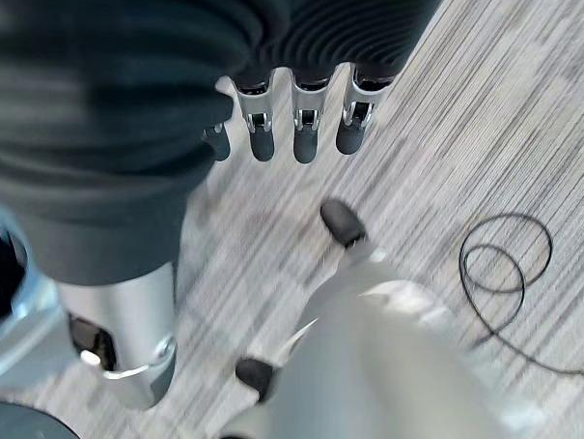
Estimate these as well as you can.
For this photo, is pixel (x=367, y=199) or pixel (x=14, y=211) closer to the camera?
[1] pixel (x=14, y=211)
[2] pixel (x=367, y=199)
=> [1]
What is the Euclidean distance between pixel (x=197, y=255) and pixel (x=367, y=199)?
[1] 42.5 cm
[2] 134.4 cm
[3] 23.9 cm
[4] 75.6 cm
=> [1]
what depth is pixel (x=197, y=255) at
[1] 149.2 cm
[2] 74.3 cm
=> [2]
Given pixel (x=564, y=77) and pixel (x=84, y=411), return the one closer to the camera.
[1] pixel (x=564, y=77)
[2] pixel (x=84, y=411)
=> [1]
What's the z-distance of pixel (x=215, y=310) from the camera?
[1] 73.1 cm
[2] 155.3 cm
=> [1]
